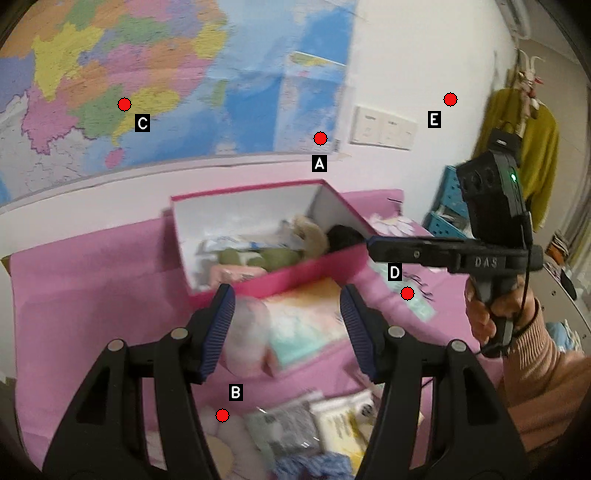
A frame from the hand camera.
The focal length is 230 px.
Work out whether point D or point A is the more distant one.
Point A
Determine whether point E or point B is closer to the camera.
Point B
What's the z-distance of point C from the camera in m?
About 0.217 metres
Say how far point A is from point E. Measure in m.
About 0.562 metres
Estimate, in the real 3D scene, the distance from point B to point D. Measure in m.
About 0.345 metres
